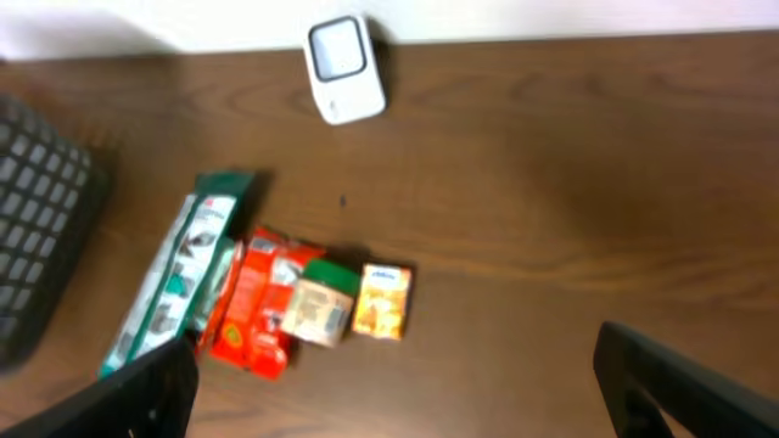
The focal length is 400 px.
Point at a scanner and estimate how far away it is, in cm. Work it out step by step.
Location: (343, 69)
Opposite edges: (310, 78), (374, 62)
Size in pixels = sqrt((374 - 310)^2 + (78 - 62)^2) = 66 px
Real size ≈ 8.7 cm
Depth = focal length * real size / size in pixels = 400 * 8.7 / 66 = 52.7 cm
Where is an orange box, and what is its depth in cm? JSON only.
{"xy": [382, 302], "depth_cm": 43.1}
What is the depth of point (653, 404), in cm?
7.7
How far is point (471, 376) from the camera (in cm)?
41.1
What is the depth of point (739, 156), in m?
0.431
